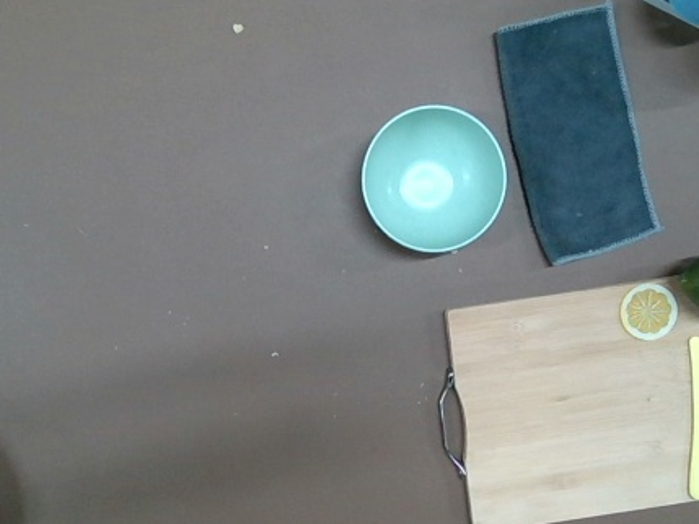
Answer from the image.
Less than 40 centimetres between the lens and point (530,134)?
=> no
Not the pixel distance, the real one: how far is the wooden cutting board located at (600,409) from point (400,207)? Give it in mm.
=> In the real scene, the wooden cutting board located at (600,409) and point (400,207) are separated by 292 millimetres, point to point.
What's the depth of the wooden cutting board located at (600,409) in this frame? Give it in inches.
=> From the lens, the wooden cutting board located at (600,409) is about 24.9 inches away.
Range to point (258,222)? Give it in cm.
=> Point (258,222) has a depth from the camera of 63.6 centimetres.
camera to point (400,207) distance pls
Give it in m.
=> The camera is separated from point (400,207) by 0.623 metres.
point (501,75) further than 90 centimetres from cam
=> no
